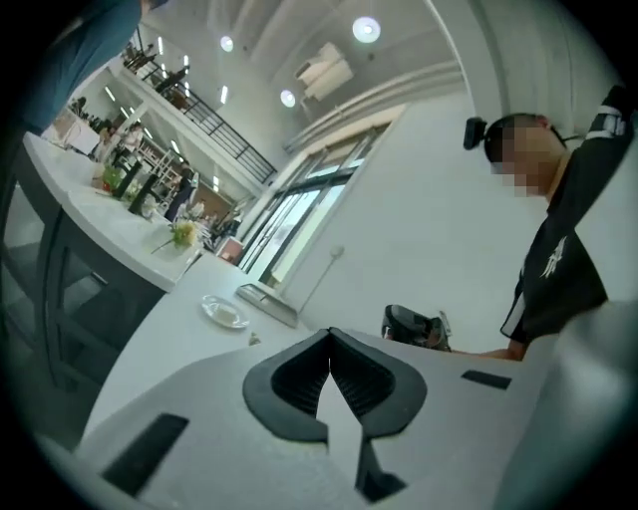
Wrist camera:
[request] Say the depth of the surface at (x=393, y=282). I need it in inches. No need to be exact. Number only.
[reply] 30
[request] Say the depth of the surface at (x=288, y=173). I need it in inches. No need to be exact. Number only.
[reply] 177
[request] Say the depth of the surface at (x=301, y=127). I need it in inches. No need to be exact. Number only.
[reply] 188
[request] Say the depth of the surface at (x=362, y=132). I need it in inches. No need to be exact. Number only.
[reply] 125
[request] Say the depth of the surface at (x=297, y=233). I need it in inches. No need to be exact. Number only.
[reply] 89
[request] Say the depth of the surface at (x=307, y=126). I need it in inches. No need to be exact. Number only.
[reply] 187
